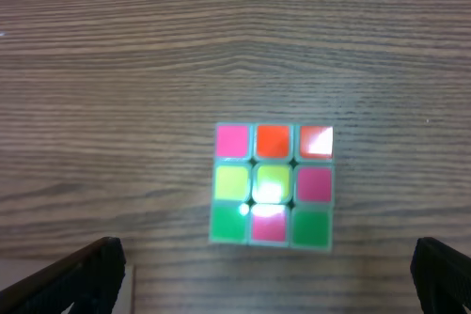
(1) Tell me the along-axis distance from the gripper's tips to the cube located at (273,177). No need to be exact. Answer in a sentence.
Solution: For the fingertips to be even with the cube located at (273,177), the arm must advance 5 cm.
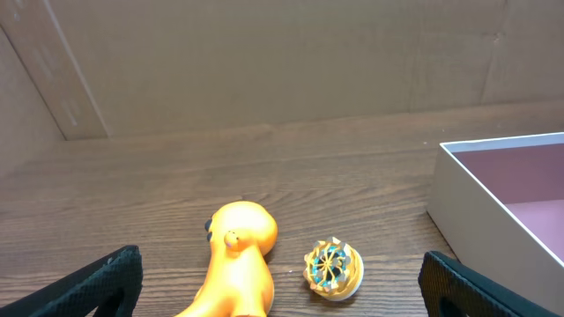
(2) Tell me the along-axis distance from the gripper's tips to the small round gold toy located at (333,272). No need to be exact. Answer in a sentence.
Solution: For the fingertips to be even with the small round gold toy located at (333,272), the arm must advance 11 cm.
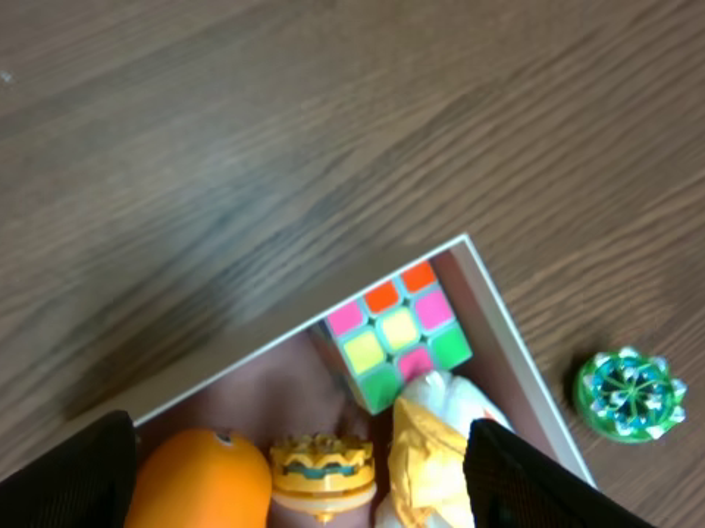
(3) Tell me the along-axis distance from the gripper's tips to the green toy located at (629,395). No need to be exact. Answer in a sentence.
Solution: For the fingertips to be even with the green toy located at (629,395), the arm must advance 14 cm.
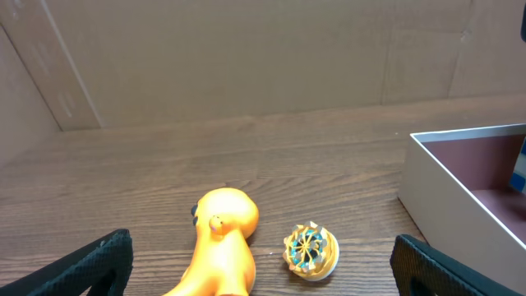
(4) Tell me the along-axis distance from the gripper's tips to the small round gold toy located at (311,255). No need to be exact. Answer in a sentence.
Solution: For the fingertips to be even with the small round gold toy located at (311,255), the arm must advance 11 cm.
